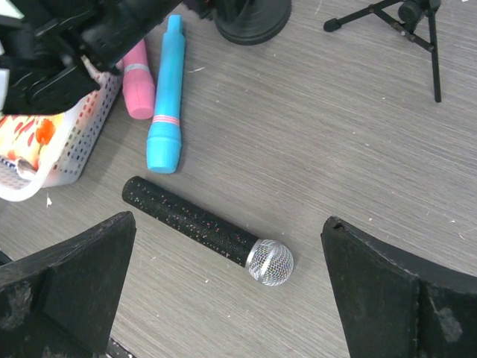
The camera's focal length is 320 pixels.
<question>How big is the gap between the gripper tips and the blue microphone seen at (x=165, y=97)?</question>
<answer>31.8 cm</answer>
<question>Estimate the left/right move needed to align the gripper with the black microphone seen at (x=197, y=225).</question>
<answer>Left: 3.9 cm</answer>
<question>Teleop check — nudging the hand 5.3 cm forward, would it still be short of the black microphone seen at (x=197, y=225)?</question>
<answer>Yes</answer>
